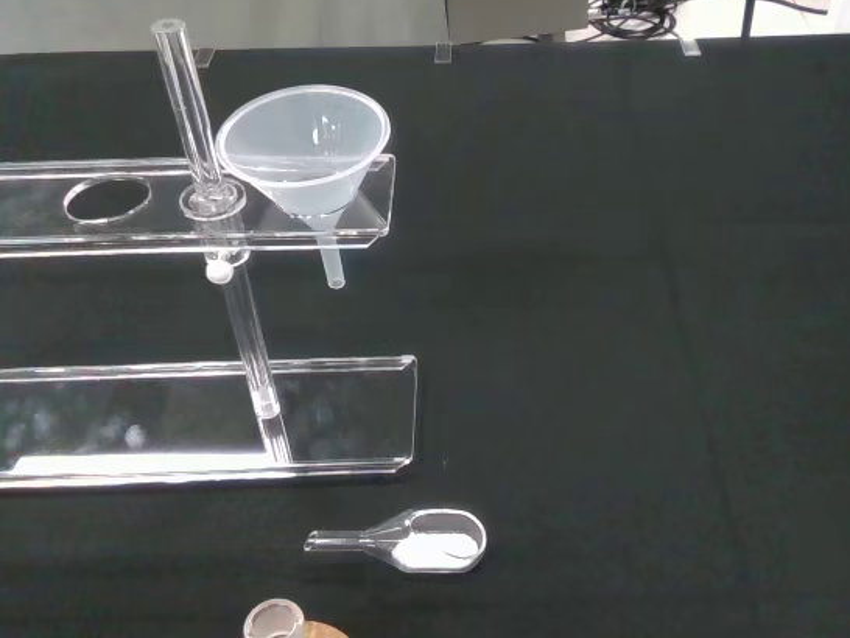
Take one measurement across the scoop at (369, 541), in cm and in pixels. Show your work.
Real size ≈ 10.8 cm
Endpoints: (305, 541), (484, 541)
Size in the image = 484 − 305 = 179 px
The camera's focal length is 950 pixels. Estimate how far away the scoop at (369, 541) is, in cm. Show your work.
Depth = focal length × real size ÷ size in the image = 950 × 10.8 ÷ 179 = 57.3 cm
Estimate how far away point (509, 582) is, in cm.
55.1
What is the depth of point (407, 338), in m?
0.704
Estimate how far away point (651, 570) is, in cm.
55.7
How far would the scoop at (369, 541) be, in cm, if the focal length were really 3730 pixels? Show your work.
Depth = focal length × real size ÷ size in the image = 3730 × 10.8 ÷ 179 = 225.1 cm
